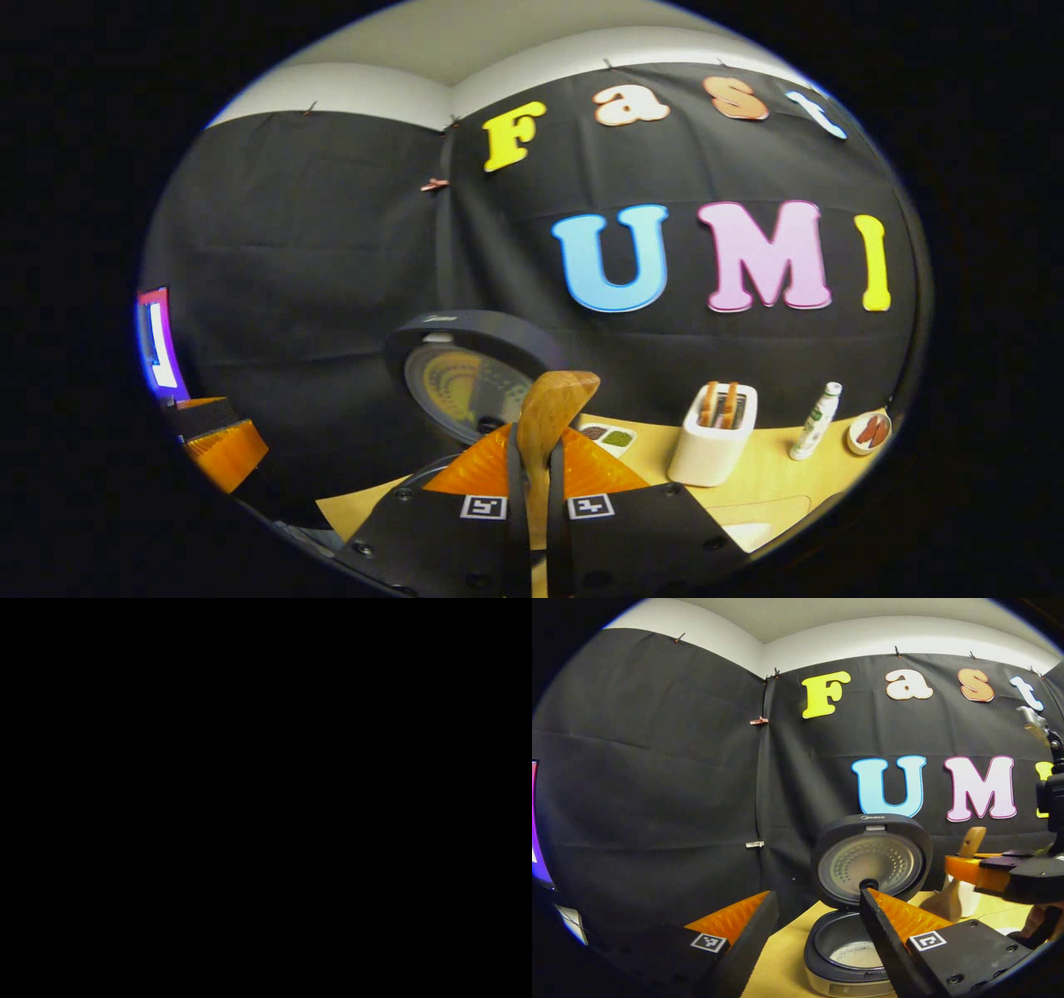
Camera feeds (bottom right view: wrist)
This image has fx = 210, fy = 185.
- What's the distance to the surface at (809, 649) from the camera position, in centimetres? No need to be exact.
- About 108 cm.
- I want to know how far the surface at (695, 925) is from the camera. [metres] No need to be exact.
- About 0.08 m.
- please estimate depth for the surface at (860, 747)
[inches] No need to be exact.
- About 35 in.
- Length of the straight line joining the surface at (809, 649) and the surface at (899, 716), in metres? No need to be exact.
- About 0.91 m.
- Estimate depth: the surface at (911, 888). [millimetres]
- About 354 mm.
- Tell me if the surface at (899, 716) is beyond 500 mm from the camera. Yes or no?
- Yes.
